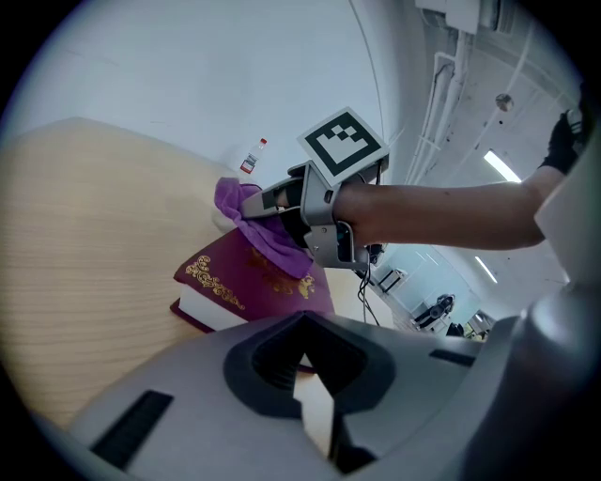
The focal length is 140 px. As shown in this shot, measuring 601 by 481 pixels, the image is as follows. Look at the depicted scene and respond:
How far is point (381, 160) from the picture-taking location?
4.63 inches

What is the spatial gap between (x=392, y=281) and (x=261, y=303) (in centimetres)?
544.1

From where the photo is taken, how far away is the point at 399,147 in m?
2.044

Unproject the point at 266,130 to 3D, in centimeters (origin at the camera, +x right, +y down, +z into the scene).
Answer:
(-19.4, -65.2, 69.3)

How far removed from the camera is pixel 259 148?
646 mm

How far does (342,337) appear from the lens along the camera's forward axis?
63mm

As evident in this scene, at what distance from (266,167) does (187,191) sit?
74.3 cm

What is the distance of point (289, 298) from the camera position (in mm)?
141

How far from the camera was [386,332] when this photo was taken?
62 mm

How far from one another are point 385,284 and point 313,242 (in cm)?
539.1

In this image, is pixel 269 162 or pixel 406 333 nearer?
pixel 406 333

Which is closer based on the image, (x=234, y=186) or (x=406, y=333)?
(x=406, y=333)

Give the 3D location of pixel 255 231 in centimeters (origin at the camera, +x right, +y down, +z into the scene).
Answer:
(-5.6, -1.2, 17.9)

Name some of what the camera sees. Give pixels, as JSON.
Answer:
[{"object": "long ceiling strip lamp", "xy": [498, 168]}]

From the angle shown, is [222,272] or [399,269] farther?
[399,269]

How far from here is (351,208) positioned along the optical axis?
0.441ft

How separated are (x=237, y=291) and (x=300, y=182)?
12.1 centimetres

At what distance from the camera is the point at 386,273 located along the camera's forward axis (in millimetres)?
4450
